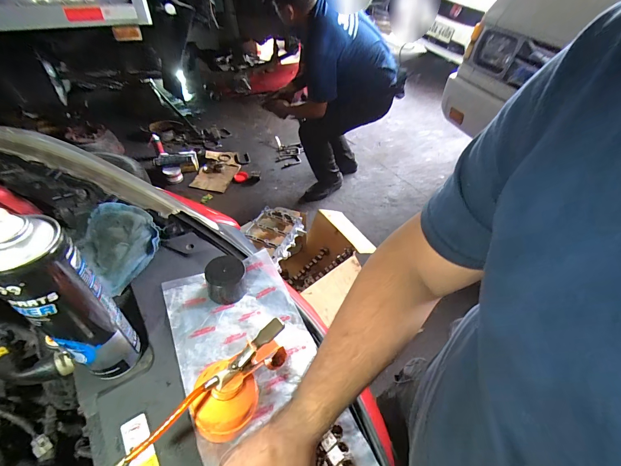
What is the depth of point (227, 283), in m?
0.456
